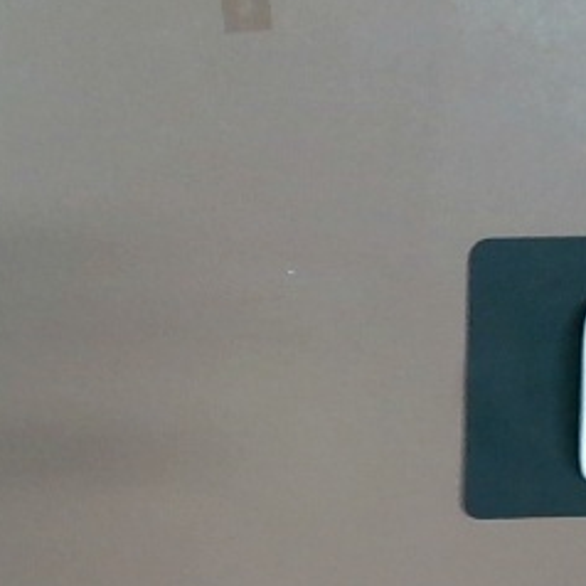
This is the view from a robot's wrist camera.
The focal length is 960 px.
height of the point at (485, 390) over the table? Around 0.000 metres.
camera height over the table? Around 0.509 metres.
